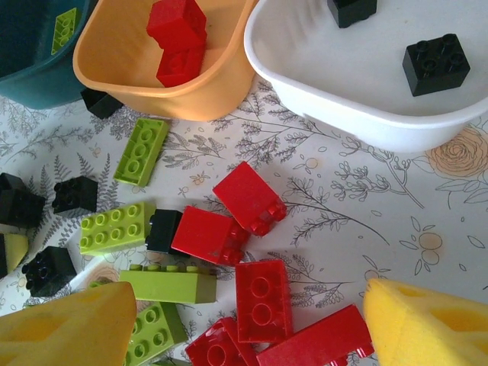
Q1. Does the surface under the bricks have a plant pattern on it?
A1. Yes, it has line-drawn leaves and flowers on it.

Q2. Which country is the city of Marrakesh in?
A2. Marrakesh is in Morocco.

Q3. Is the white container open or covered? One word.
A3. Open

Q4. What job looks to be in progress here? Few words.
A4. sorting toy bricks by color

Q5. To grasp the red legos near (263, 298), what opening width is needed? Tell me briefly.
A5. About 34 millimetres, judging by the image.

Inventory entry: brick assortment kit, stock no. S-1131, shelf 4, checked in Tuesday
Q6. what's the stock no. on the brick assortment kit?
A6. S-1131

